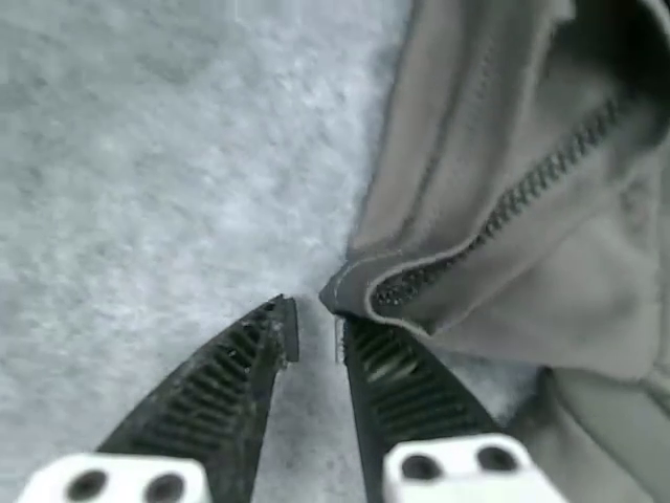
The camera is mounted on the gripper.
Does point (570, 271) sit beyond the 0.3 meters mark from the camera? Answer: nope
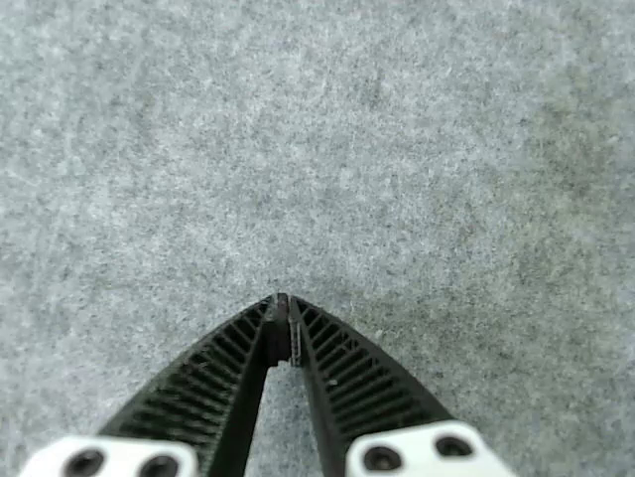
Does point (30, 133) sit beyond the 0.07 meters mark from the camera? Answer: yep
